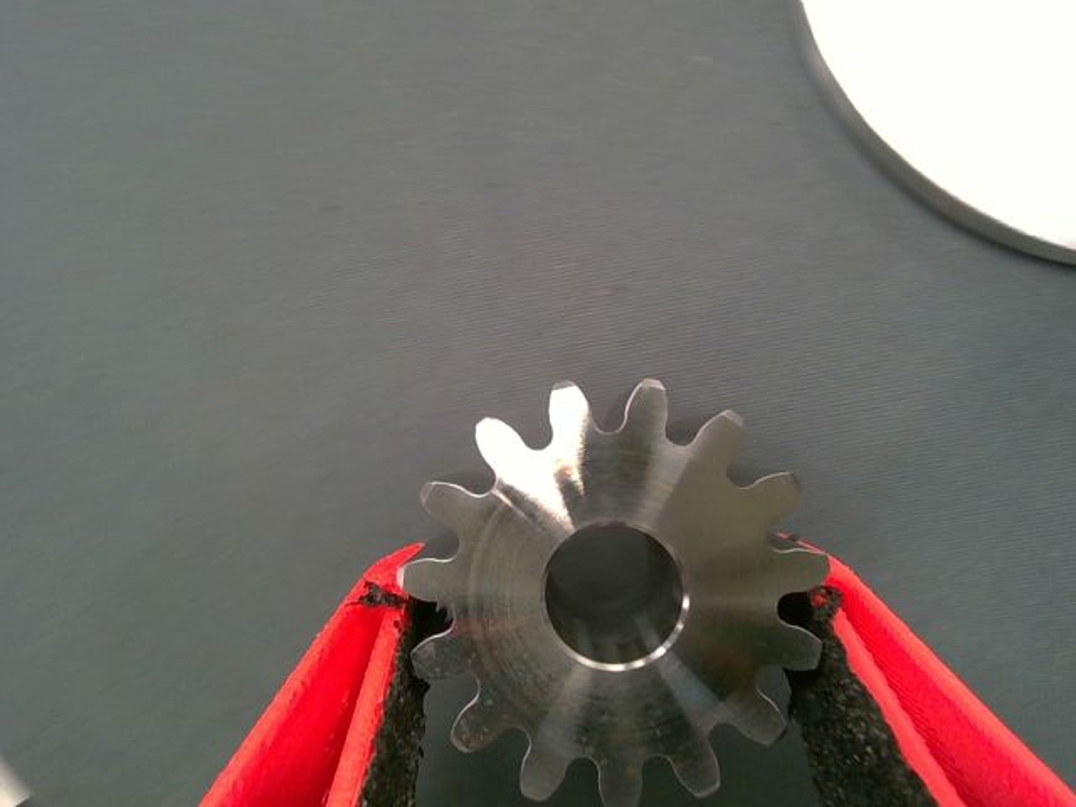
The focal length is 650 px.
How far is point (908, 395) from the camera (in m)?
0.128
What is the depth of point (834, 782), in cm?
7.1
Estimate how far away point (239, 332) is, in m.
0.138
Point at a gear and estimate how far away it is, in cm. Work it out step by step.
Position in the image: (614, 701)
Opposite edges: (433, 601), (814, 586)
Size in pixels = √((814 − 433)² + (601 − 586)²) = 381 px
True size ≈ 4.3 cm
Depth = focal length × true size / size in pixels = 650 × 4.3 / 381 = 7.3 cm
